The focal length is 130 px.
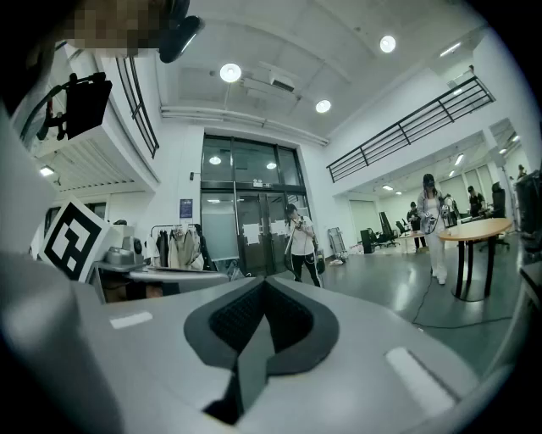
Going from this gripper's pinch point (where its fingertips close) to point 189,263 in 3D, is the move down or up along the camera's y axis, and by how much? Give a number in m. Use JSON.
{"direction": "down", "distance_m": 0.871}

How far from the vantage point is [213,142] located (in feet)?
11.992

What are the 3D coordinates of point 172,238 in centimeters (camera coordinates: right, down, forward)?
(-183.4, 47.5, 207.9)

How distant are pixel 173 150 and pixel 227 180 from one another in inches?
68.41

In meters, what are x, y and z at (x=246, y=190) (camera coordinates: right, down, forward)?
(-0.632, -0.680, 3.639)

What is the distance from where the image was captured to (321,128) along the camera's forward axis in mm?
4561

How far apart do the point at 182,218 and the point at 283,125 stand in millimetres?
4236

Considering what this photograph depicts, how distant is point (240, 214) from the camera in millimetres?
3453

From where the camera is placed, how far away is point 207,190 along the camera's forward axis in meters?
3.219

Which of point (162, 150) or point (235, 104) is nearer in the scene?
point (162, 150)

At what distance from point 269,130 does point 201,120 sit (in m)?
2.373

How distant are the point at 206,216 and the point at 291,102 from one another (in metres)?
4.586

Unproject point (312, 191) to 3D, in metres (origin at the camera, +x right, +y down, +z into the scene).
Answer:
(1.561, -0.797, 4.331)

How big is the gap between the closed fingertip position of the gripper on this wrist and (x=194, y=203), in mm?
3158

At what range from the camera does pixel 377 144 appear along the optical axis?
301.2 cm

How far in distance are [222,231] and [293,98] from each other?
15.633 ft

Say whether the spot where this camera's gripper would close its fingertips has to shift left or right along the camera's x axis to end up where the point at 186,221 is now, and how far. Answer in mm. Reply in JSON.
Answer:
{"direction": "left", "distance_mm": 1823}

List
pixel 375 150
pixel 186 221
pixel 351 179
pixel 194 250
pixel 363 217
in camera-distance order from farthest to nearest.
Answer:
1. pixel 363 217
2. pixel 351 179
3. pixel 375 150
4. pixel 186 221
5. pixel 194 250

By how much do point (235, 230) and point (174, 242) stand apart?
1535mm

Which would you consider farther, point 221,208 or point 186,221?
point 221,208

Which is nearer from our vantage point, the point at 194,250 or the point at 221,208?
the point at 194,250

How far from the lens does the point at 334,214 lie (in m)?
4.510

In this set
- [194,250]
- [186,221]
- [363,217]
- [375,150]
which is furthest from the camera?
[363,217]

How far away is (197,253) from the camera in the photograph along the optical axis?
7.695 ft

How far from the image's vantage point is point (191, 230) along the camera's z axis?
89.19 inches

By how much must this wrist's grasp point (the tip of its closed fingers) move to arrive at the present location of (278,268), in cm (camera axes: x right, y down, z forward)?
(28.3, 152.7, 341.6)
